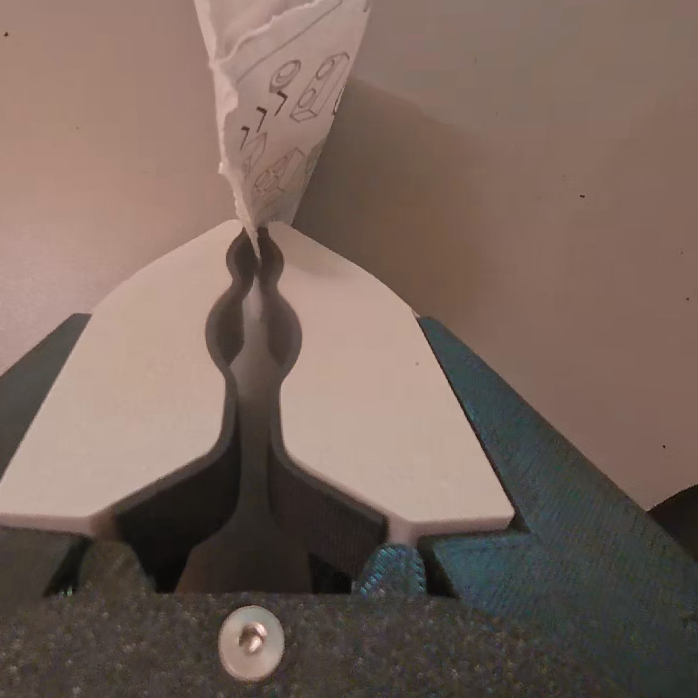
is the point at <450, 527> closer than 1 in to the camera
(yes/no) No
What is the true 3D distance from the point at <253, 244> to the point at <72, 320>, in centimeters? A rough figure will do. Approx. 4 cm
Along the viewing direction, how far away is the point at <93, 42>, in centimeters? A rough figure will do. Approx. 17 cm
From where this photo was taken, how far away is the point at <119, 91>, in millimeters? Approx. 168 mm
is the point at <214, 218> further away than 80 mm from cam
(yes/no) Yes
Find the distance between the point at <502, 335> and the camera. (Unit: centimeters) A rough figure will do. Approx. 16 cm
